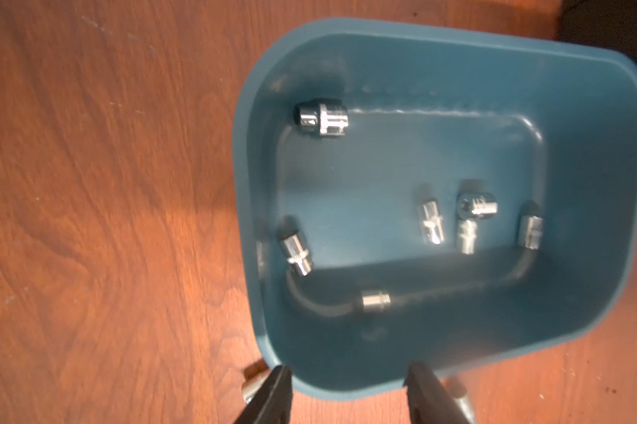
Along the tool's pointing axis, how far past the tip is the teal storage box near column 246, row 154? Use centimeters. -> 4 centimeters.
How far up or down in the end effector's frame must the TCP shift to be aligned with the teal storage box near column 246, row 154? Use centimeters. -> Up: 7 centimeters.
